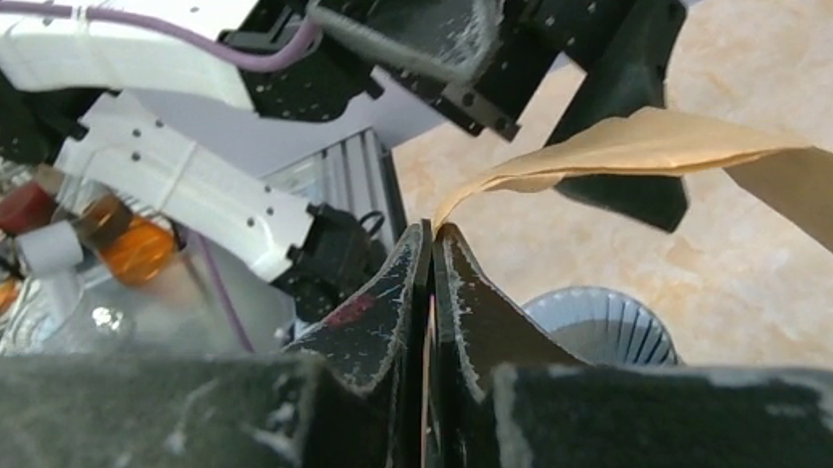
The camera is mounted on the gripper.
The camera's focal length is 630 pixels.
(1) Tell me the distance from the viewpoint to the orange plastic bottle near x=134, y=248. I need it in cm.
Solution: 82.7 centimeters or so.
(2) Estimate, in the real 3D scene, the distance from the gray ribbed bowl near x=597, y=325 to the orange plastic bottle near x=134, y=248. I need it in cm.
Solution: They're about 69.2 centimeters apart.
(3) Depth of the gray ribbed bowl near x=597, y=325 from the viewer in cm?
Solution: 34.7 centimeters, roughly.
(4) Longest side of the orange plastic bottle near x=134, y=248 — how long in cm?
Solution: close to 12.4 centimeters
